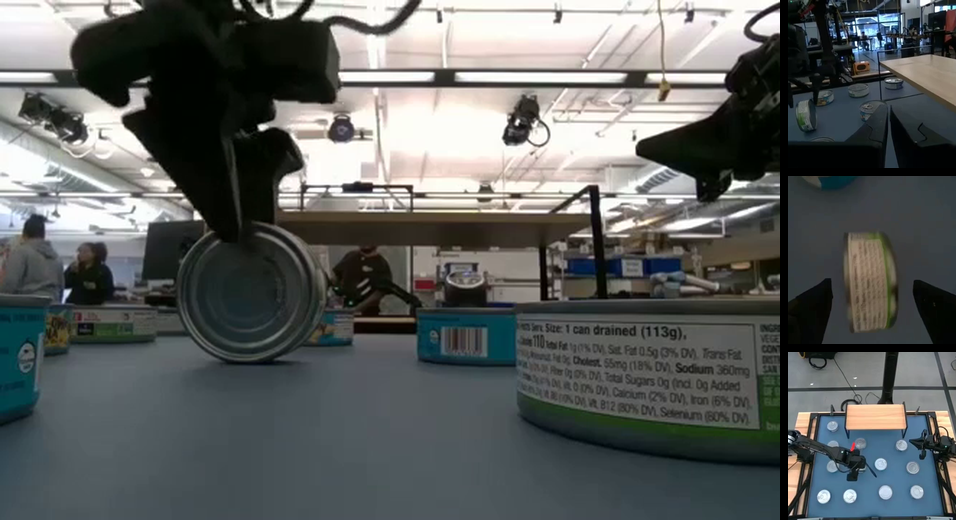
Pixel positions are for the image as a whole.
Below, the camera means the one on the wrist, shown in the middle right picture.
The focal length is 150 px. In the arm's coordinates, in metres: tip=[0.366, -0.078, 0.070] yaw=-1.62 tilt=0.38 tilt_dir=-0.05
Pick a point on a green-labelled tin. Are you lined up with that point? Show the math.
Green-labelled tin: pixel (870, 281)
Going straight down, the gripper lands at: (876, 287)
Error right in the picture: about -0.005 m
Error up in the picture: about 0.006 m
Picture right, in the arm's axes = (cos(yaw), sin(yaw)) = (cos(-1.62), sin(-1.62)) = (-0.049, -0.999)
Picture up, in the arm's axes = (-sin(yaw), cos(yaw)) = (0.999, -0.049)
Move = error right * picture right + error up * picture up = -0.005 * (-0.049, -0.999) + 0.006 * (0.999, -0.049) = (0.006, 0.005) m
New position = tip + move = (0.366, -0.078) + (0.006, 0.005) = (0.372, -0.073) m
Length of the move = sqrt(0.006^2 + 0.005^2) = 0.008 m
Lined up (within 0.02 m)? 0.008 < 0.02, so yes
